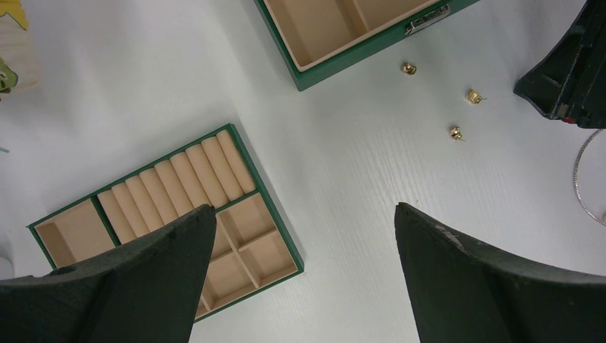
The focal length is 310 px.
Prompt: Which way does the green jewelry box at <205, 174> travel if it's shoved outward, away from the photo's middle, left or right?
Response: left

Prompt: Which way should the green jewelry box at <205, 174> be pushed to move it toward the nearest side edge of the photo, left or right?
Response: left

